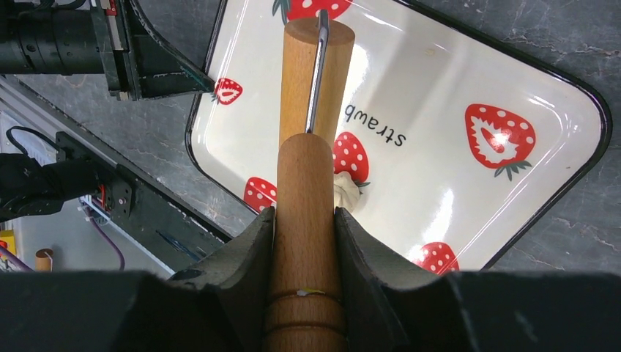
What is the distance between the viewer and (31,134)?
59.9 cm

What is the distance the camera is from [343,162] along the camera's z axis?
32.5 cm

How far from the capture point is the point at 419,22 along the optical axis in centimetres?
26.1

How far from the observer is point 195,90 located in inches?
14.12

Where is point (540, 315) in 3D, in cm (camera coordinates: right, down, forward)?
(2.3, 1.4, 3.1)

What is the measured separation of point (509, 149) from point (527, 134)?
17 mm

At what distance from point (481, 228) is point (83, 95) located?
0.586m

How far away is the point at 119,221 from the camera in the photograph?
1.778 feet

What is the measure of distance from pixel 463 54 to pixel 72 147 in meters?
0.602

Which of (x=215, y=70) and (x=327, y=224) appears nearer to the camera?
(x=327, y=224)

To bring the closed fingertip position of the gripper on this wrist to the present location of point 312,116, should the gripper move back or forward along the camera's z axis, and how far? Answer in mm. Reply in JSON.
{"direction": "forward", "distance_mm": 20}

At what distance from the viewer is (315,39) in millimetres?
169

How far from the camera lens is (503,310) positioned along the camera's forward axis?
0.102 feet

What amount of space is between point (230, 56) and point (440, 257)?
0.306 metres

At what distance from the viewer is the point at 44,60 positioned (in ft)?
0.910

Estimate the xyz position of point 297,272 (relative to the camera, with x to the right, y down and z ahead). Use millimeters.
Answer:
(-4, 33, 109)

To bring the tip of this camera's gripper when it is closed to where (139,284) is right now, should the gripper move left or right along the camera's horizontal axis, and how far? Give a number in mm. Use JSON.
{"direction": "left", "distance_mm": 17}

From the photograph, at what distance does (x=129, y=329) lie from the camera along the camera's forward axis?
0.031 meters

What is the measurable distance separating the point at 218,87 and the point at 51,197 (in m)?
0.302

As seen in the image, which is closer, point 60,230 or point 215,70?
point 215,70

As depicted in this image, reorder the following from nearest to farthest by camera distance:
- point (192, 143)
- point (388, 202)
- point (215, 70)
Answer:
point (388, 202) → point (215, 70) → point (192, 143)

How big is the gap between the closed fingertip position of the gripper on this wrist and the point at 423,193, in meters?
0.184

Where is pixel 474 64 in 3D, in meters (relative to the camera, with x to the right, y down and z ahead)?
(0.133, -0.090, 0.251)

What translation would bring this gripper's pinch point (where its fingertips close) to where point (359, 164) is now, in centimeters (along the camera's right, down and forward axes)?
(5.2, -3.0, 17.0)

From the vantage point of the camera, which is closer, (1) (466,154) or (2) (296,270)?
(2) (296,270)

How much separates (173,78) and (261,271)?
318mm

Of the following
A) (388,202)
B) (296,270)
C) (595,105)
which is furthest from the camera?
(388,202)
